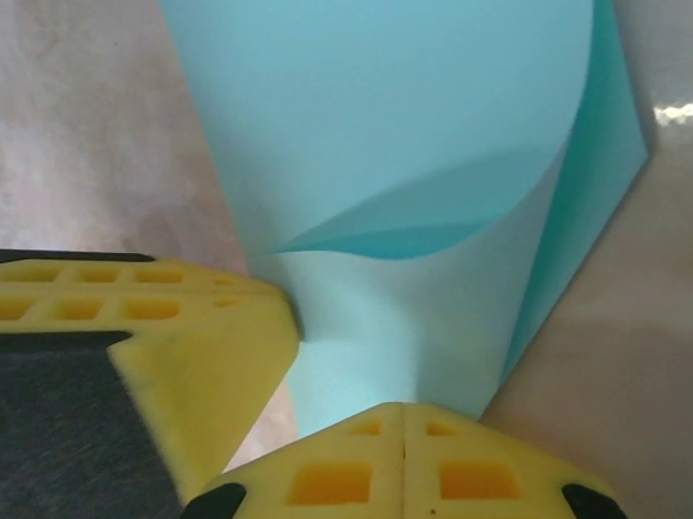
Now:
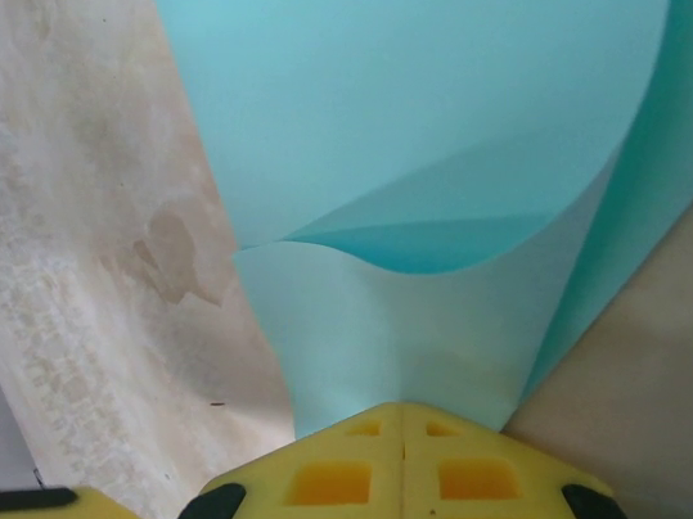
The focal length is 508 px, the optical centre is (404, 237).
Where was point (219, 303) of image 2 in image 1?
hidden
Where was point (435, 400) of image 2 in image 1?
moved
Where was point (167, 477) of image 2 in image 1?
hidden
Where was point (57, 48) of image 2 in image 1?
[64, 59]
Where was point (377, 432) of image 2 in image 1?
on the gripper
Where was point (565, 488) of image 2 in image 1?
on the gripper
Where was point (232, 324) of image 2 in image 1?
hidden
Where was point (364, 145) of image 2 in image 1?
[335, 186]
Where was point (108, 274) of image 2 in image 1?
hidden
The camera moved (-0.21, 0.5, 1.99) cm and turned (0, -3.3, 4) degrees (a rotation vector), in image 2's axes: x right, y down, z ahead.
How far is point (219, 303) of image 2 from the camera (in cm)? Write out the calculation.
Match in image 1: hidden, so can't triangulate
Depth ≈ 12.7 cm
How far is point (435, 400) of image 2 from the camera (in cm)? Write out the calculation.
Match in image 1: it moved, so can't triangulate
Depth ≈ 8.5 cm
